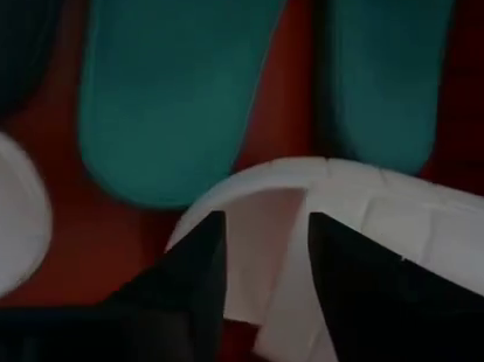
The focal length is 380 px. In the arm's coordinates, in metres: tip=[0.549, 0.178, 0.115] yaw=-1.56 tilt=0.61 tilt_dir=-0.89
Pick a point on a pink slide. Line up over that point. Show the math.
Pink slide: at (265, 207)
Where the gripper would land: (182, 212)
Offset right in the image ≈ 0.018 m
Offset up in the image ≈ 0.005 m
Image right, in the arm's axes = (cos(yaw), sin(yaw)) = (cos(-1.56), sin(-1.56)) = (0.011, -1.000)
Image up, in the arm's axes = (-sin(yaw), cos(yaw)) = (1.000, 0.011)
Move = offset right × image right + offset up × image up = 0.018 × (0.011, -1.000) + 0.005 × (1.000, 0.011) = (0.005, -0.018) m
Target = tip + move = (0.549, 0.178) + (0.005, -0.018) = (0.554, 0.160) m
Distance to move = √(0.005² + (-0.018)²) = 0.019 m
Lined up already (within 0.02 m)? 0.019 < 0.02, so yes
